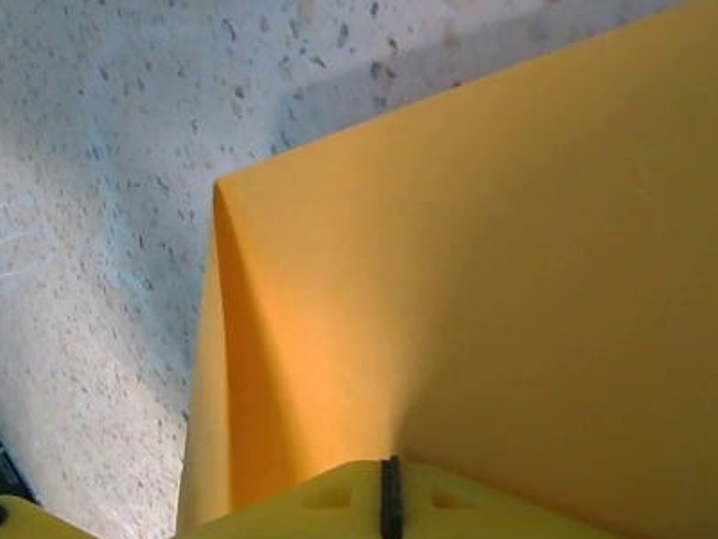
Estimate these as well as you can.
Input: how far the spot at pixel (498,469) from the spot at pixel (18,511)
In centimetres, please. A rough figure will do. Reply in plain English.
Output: About 11 centimetres.
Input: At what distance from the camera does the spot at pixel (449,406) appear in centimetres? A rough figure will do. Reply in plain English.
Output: Estimated at 8 centimetres.
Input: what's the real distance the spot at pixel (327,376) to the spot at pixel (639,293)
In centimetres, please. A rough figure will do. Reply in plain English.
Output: Looks like 5 centimetres.
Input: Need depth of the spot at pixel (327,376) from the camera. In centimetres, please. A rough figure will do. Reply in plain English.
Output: Around 10 centimetres.
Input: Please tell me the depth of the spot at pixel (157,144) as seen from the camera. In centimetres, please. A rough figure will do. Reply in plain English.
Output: It's about 16 centimetres away.
